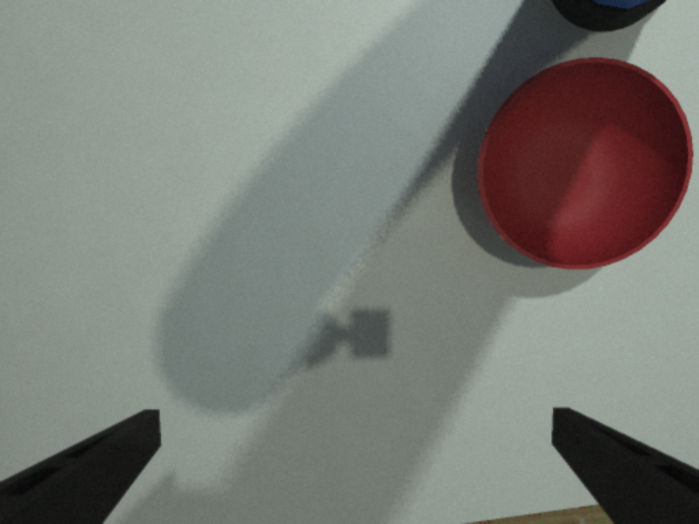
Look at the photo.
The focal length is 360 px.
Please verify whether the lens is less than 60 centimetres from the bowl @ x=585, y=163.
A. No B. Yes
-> B. Yes
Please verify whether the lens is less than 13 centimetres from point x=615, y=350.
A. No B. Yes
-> A. No
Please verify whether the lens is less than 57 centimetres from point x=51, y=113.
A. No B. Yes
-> B. Yes
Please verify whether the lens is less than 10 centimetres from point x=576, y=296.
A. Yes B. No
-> B. No
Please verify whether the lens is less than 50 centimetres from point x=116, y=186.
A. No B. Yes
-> B. Yes
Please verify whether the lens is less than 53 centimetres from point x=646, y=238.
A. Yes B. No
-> A. Yes
